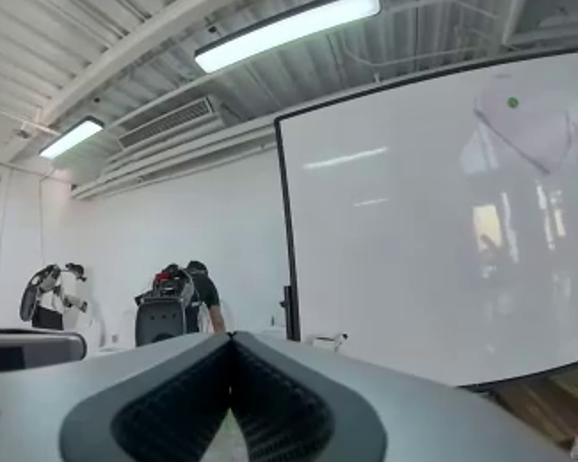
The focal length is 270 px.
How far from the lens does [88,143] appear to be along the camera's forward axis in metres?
2.616

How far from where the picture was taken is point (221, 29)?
1.546 meters

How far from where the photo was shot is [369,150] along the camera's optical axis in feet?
2.593

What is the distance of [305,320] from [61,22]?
229.6 centimetres

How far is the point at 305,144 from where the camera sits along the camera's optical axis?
857 millimetres

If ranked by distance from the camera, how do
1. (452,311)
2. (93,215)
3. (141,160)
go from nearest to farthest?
1. (452,311)
2. (141,160)
3. (93,215)

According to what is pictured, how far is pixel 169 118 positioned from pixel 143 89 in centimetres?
36.9

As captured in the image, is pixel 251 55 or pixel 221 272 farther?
pixel 221 272

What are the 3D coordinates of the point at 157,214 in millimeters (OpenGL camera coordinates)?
(-1659, 196, -3136)

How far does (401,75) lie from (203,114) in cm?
188.2

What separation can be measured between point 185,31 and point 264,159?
1.487m

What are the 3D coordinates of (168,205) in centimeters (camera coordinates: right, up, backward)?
(-149.1, 30.7, -309.7)

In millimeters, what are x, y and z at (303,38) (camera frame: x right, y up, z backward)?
(127, 1147, -1398)

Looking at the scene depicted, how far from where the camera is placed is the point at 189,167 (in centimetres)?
298.3

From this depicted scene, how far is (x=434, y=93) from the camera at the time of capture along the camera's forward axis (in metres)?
0.733

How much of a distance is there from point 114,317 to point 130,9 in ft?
12.013

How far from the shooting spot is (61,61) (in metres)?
1.409

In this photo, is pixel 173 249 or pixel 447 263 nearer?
pixel 447 263

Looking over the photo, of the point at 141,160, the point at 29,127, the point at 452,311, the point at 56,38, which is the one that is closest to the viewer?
the point at 452,311

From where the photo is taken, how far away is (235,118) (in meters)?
2.666

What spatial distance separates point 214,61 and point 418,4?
1357mm

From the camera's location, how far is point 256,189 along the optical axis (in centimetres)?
275.6

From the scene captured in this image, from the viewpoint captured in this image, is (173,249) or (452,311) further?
(173,249)
